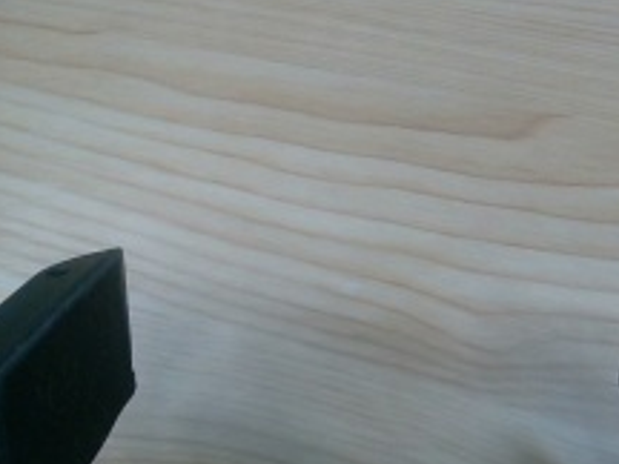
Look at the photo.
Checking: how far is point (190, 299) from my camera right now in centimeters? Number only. 13.3
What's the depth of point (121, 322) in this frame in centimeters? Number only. 9.3
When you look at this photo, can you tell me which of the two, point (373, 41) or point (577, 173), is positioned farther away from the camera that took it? point (373, 41)
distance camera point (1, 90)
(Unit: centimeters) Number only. 17.5
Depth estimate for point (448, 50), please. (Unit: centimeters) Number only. 18.4
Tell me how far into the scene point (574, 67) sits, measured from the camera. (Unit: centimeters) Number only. 17.8
